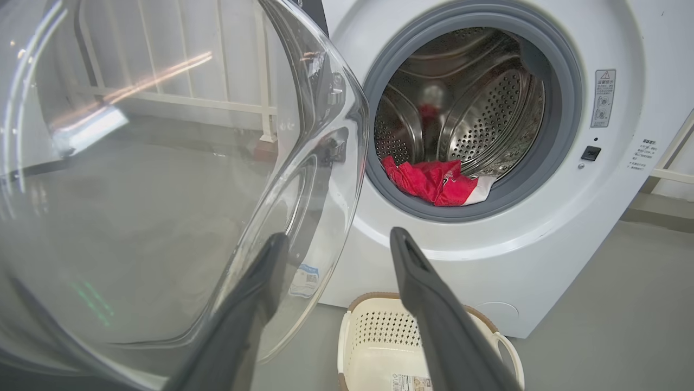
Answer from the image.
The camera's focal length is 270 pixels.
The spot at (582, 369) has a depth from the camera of 532 millimeters.
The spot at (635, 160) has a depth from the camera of 355 millimeters.
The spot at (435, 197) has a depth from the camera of 486 millimeters.
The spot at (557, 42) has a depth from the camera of 318 millimeters.
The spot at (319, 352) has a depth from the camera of 513 millimeters.
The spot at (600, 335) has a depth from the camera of 609 millimeters.
